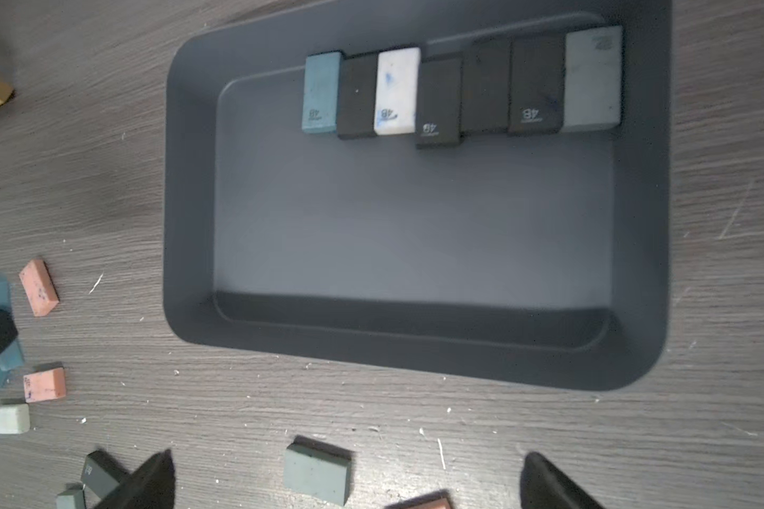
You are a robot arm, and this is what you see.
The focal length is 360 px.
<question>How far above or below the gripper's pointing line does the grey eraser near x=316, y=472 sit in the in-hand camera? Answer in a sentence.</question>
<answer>In the eye-in-hand camera, the up/down gap between the gripper's aim and the grey eraser near x=316, y=472 is 0.127 meters down.</answer>
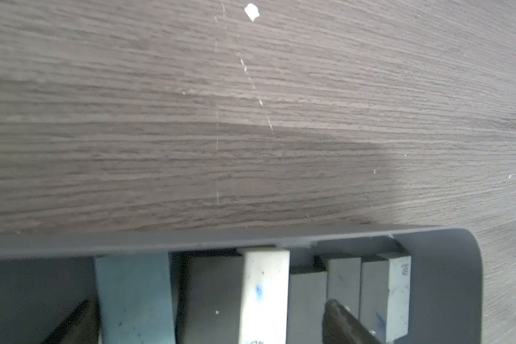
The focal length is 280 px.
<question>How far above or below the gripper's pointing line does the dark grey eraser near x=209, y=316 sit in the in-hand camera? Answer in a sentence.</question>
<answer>In the eye-in-hand camera, the up/down gap between the gripper's aim and the dark grey eraser near x=209, y=316 is 0.014 meters down.</answer>
